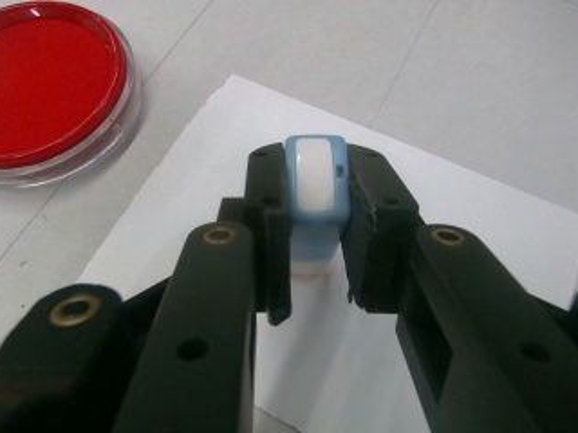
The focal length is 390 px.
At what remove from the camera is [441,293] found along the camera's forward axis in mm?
67

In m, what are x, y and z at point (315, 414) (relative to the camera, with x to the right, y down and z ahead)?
(0.007, 0.056, 0.110)

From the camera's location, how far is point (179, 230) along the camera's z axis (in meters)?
0.135

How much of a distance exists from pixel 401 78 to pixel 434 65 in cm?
1.6

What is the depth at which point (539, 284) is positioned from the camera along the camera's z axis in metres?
0.127

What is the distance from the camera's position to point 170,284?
0.066 metres

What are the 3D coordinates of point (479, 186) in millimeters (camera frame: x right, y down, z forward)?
(68, -11, 141)

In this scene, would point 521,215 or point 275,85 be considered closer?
point 521,215

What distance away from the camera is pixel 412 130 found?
0.150 meters

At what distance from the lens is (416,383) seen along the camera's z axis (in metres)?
0.080

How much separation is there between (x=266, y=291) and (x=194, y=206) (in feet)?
0.198

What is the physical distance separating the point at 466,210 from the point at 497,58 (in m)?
0.074

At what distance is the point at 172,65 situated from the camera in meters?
0.163

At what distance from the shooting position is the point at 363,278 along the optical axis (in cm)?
8.9

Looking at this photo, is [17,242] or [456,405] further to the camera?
[17,242]

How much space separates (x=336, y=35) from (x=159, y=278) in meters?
0.125

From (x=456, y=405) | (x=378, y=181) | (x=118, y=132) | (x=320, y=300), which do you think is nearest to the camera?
(x=456, y=405)
